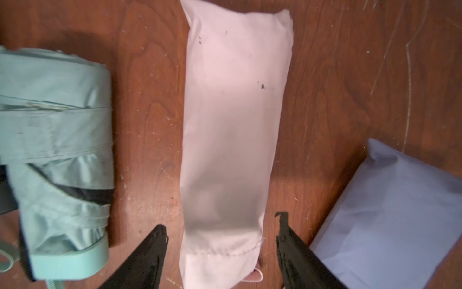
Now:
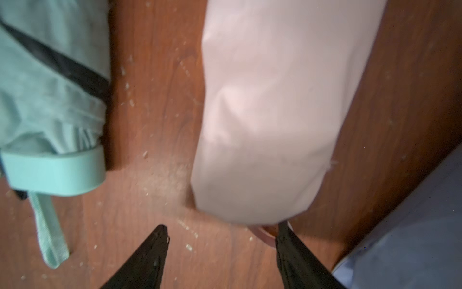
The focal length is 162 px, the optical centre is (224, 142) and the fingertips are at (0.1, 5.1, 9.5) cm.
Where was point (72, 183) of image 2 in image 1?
[87, 269]
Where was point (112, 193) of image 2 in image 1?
[113, 265]
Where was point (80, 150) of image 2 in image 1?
[94, 243]
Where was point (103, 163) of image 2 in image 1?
[108, 246]
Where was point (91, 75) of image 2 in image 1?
[103, 193]
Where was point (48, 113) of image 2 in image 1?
[73, 226]
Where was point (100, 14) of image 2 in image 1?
[108, 152]
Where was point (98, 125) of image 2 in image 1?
[105, 220]
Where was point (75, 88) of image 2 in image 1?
[93, 204]
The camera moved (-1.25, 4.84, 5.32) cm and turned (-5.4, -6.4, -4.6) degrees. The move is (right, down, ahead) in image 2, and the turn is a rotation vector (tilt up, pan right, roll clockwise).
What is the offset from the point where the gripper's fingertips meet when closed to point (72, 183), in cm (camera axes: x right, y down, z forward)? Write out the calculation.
Same point in image 1: (87, 269)
Lens distortion: small, but non-square pixels can throw off triangulation
Depth by eye ≈ 8.8 cm
Right of the camera = (x - centre x) * depth / focal length = (72 - 224) * 8.8 / 162 = -8.3 cm
Down from the camera = (y - centre y) * depth / focal length = (183 - 142) * 8.8 / 162 = 2.2 cm
From the fingertips = (right, down, depth) - fingertips = (-8.3, 2.2, 8.8) - (0.1, 5.1, 9.5) = (-8.4, -2.9, -0.7) cm
Between the fingers? no
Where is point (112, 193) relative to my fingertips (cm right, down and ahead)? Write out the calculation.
Same point in image 1: (113, 265)
Lens distortion: small, but non-square pixels can throw off triangulation
Depth by eye ≈ 11.8 cm
Right of the camera ≈ -8.2 cm
Down from the camera ≈ 3.5 cm
From the fingertips = (right, down, depth) - fingertips = (-8.2, 3.5, 11.8) - (0.1, 5.1, 9.5) = (-8.3, -1.6, 2.3) cm
Between the fingers? no
